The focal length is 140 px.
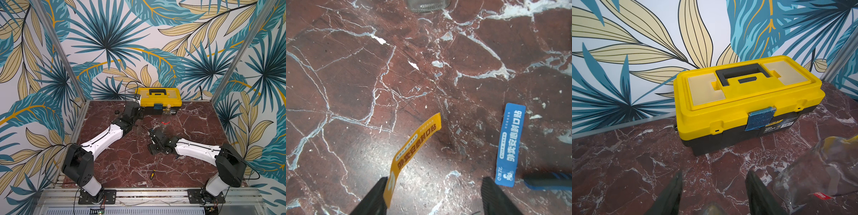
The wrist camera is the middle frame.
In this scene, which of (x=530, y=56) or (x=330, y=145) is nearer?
(x=530, y=56)

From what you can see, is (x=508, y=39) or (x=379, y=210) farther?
(x=508, y=39)

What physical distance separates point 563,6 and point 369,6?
22.4cm

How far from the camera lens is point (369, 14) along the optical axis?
176mm

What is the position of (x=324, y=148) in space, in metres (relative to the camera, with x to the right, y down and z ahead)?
(-0.126, 0.046, 0.179)

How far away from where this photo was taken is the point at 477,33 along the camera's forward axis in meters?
0.16

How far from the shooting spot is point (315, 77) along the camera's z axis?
0.18 meters

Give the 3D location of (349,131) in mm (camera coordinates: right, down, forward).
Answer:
(-94, 26, 175)

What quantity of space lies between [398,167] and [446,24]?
0.15 m

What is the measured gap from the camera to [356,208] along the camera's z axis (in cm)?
7.1

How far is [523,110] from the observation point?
0.481 feet

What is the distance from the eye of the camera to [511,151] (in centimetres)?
14.9

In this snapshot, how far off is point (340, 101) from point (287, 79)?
7.9cm

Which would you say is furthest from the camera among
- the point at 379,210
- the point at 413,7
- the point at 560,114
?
the point at 413,7

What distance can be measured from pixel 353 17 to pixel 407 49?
8.1cm

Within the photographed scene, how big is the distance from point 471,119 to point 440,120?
0.110 ft

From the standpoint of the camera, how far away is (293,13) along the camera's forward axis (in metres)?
0.19

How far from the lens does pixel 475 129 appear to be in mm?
156

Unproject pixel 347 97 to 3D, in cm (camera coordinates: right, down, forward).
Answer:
(-9.9, -1.2, 17.7)

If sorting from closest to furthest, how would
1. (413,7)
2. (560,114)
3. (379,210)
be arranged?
(379,210), (560,114), (413,7)

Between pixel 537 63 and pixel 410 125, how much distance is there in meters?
0.15

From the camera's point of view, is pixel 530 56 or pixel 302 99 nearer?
pixel 530 56

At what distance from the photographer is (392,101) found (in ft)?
0.56
